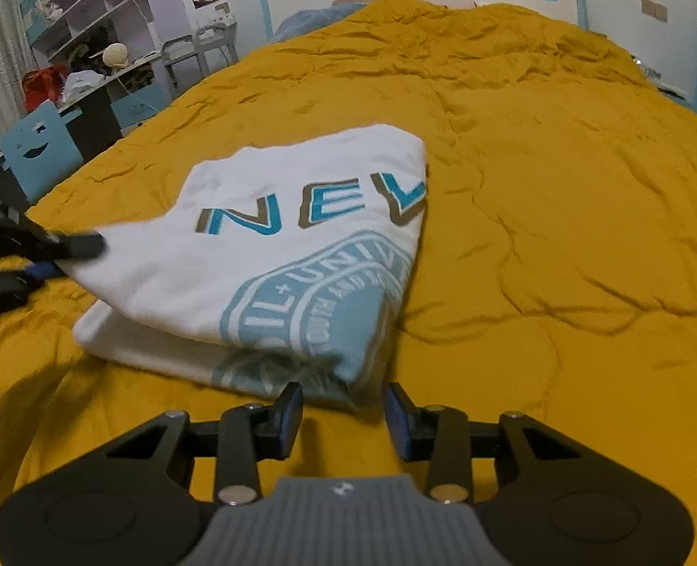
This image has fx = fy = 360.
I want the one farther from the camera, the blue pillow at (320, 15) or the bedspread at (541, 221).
The blue pillow.
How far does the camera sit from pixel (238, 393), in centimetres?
19.4 cm.
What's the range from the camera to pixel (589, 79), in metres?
0.688 m.
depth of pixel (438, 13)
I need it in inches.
39.1 in.
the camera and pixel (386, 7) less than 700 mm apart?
No.
